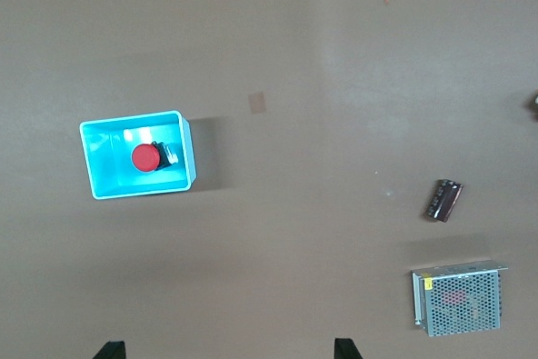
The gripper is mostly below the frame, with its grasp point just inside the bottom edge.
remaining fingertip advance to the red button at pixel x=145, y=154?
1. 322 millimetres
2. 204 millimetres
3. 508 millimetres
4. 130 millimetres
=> 1
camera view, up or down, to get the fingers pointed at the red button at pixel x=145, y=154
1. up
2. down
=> 1
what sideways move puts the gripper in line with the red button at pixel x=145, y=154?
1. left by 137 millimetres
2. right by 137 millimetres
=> 1
